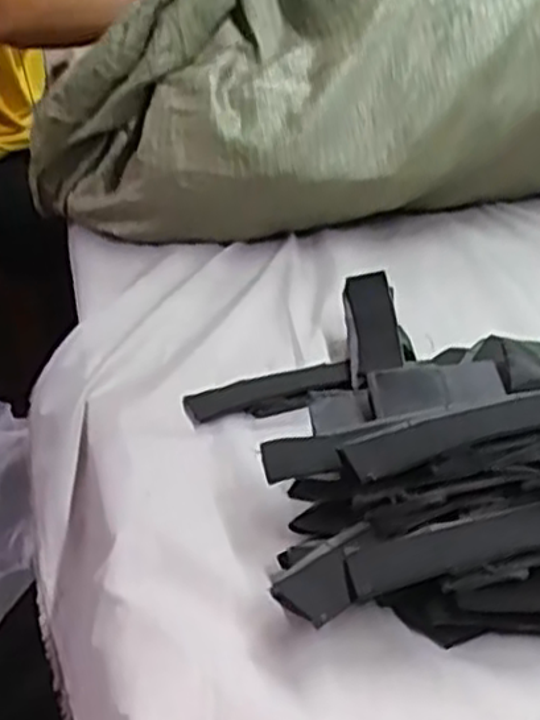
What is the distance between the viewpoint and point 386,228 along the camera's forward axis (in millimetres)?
1073

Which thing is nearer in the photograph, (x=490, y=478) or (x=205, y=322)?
(x=490, y=478)

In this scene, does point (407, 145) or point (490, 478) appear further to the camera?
point (407, 145)

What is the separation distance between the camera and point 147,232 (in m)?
1.019

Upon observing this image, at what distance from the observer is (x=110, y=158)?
1.069 m

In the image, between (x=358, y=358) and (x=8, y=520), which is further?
(x=8, y=520)

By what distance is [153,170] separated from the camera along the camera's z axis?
0.999m

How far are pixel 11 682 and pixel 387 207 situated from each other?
0.664 metres

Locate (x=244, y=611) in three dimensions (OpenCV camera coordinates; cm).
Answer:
(-1.5, 15.0, 51.8)

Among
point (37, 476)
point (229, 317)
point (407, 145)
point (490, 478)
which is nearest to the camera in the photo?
point (490, 478)

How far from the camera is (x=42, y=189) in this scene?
1066 millimetres

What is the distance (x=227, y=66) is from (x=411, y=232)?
0.289m

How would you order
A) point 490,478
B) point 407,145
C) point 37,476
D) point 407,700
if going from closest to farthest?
point 407,700 < point 490,478 < point 37,476 < point 407,145

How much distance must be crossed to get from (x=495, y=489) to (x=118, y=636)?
23.9 cm

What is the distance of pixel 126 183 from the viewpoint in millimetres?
1023

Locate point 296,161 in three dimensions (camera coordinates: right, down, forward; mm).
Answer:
(30, -221, 990)

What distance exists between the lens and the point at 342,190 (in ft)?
3.329

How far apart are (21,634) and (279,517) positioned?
1.346ft

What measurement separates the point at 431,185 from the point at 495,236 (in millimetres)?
100

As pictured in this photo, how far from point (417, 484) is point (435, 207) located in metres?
0.639

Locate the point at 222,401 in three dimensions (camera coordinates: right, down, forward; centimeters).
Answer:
(-3.9, 3.5, 72.9)

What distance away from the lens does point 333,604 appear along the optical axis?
47.5 cm

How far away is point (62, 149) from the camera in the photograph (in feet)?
3.401
